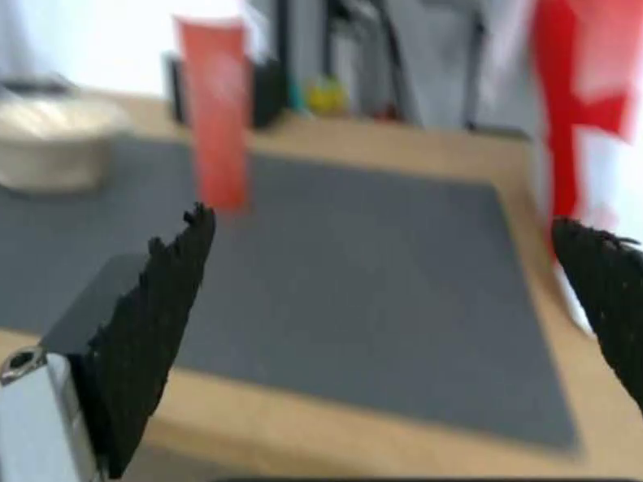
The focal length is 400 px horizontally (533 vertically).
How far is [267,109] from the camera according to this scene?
29.28 inches

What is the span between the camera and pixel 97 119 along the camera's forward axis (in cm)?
58.5

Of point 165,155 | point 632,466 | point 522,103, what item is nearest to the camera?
point 632,466

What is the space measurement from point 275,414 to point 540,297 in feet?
0.922

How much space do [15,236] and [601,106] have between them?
0.605 metres

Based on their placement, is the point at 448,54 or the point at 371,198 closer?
the point at 371,198

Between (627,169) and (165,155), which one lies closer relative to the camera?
(627,169)

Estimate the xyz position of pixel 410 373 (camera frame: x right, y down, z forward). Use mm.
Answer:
(73, 81, 319)

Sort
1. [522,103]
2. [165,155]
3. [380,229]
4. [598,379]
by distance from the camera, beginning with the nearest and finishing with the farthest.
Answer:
[598,379], [380,229], [165,155], [522,103]

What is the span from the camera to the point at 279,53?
0.983m

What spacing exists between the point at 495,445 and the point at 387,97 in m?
2.737

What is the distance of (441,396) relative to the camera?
301 mm

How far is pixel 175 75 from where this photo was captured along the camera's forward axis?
749 millimetres

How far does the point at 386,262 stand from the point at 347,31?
5.221 ft

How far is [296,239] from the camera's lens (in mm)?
476

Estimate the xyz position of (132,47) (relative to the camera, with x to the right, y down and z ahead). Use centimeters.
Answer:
(-44.0, -34.0, 93.3)

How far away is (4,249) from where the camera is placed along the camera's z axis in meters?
0.460

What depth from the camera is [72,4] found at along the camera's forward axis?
36.81 inches

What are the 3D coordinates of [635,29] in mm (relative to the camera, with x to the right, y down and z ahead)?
(223, -113, 258)

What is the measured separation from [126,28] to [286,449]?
0.908 metres

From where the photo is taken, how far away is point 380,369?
1.065 ft

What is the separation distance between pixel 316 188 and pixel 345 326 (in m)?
0.246

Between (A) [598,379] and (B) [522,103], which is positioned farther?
(B) [522,103]
